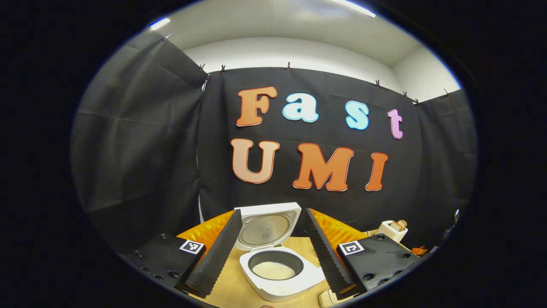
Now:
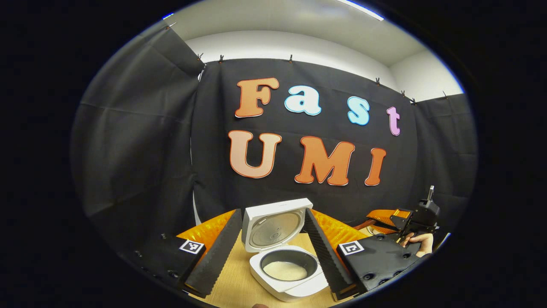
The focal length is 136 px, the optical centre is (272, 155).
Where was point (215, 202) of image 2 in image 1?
[219, 205]
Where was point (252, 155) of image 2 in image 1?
[252, 162]
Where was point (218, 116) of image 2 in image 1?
[221, 124]
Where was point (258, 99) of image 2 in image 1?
[257, 108]
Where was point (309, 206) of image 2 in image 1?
[297, 209]
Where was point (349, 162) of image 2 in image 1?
[348, 168]
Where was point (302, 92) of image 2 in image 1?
[300, 100]
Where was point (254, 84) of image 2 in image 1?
[253, 94]
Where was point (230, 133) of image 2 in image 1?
[232, 141]
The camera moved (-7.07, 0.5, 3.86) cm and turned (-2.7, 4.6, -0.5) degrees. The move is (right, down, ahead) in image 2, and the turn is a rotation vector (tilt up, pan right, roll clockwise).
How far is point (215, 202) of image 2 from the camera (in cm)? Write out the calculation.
In image 1: (219, 205)
Lens distortion: too large to triangulate
Depth ~ 81.9 cm
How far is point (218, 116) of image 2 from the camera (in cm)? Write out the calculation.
In image 1: (221, 124)
Lens distortion: too large to triangulate
Depth ~ 79.2 cm
